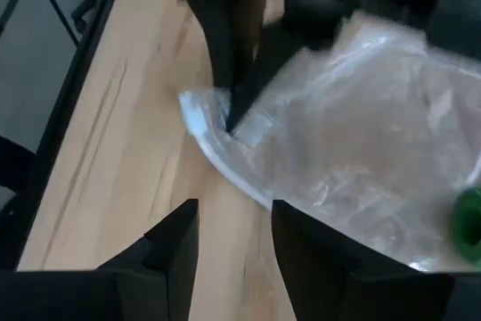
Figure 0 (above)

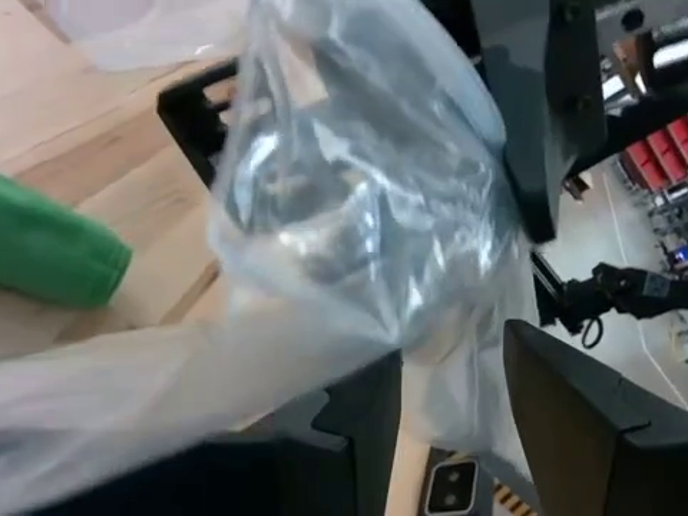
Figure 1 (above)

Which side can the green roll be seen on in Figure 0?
Right

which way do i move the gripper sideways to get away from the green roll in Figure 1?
Right

